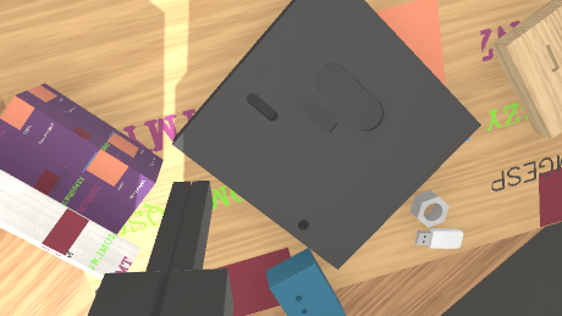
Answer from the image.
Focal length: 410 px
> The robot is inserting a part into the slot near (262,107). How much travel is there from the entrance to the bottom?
1.0 centimetres
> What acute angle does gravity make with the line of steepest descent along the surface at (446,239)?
89 degrees
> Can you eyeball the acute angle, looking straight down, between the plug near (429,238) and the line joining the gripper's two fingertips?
9 degrees
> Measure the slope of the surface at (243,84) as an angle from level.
0 degrees
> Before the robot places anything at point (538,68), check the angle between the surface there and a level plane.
0 degrees
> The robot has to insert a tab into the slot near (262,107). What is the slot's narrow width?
0.8 centimetres
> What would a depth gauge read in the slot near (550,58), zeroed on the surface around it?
0.4 centimetres
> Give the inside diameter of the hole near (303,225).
0.9 centimetres
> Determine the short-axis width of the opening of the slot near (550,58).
0.6 centimetres
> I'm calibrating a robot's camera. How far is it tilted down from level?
69 degrees
